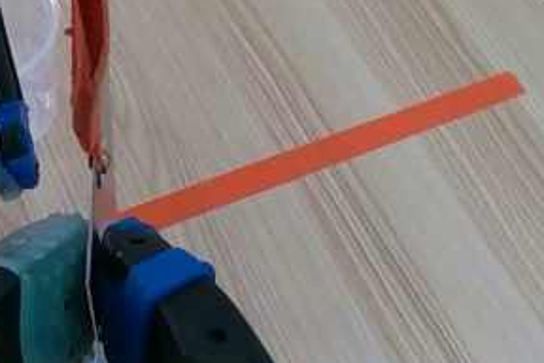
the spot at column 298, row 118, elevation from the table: 0.0 cm
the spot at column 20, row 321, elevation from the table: 30.4 cm
